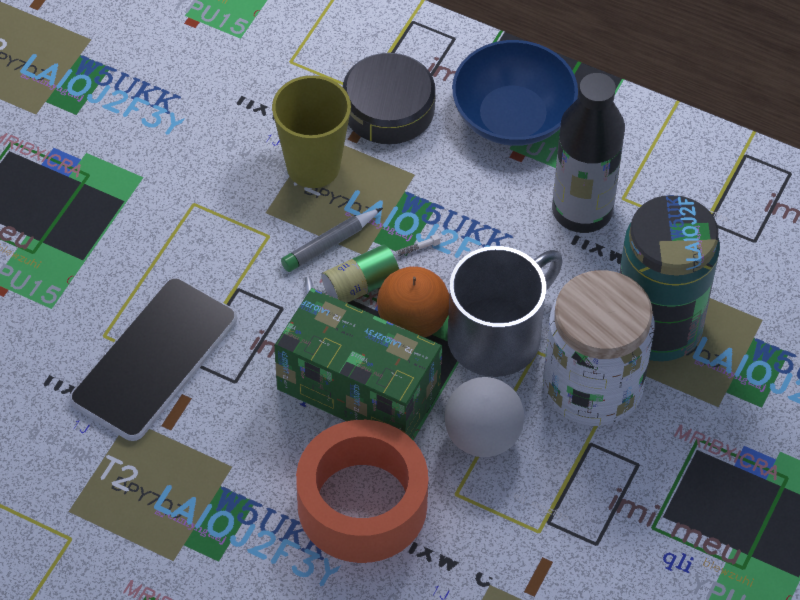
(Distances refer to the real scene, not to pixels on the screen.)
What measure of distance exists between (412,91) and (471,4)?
131.9 centimetres

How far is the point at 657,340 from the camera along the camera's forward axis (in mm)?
2105

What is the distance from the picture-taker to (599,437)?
2.098 metres

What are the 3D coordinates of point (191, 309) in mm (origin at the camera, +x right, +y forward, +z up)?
(-181, 2154, -8)

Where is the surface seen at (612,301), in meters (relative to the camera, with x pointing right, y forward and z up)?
(0.174, 2.028, -0.001)

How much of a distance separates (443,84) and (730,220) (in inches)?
11.71

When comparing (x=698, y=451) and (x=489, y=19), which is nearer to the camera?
(x=698, y=451)

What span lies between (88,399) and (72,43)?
1.295 feet

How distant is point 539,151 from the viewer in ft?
7.417

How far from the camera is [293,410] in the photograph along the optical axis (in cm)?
210.9

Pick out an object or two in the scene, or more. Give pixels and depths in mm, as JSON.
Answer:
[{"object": "battery", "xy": [360, 274], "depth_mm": 2148}, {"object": "jar", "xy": [598, 348], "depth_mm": 2004}]

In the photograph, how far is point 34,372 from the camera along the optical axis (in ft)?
6.979

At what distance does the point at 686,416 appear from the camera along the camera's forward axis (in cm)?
211.0

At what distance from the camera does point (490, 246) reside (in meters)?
2.203

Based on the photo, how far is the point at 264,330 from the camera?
84.75 inches

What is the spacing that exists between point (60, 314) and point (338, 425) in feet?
0.935

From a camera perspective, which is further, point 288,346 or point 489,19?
point 489,19

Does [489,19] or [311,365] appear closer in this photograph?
[311,365]
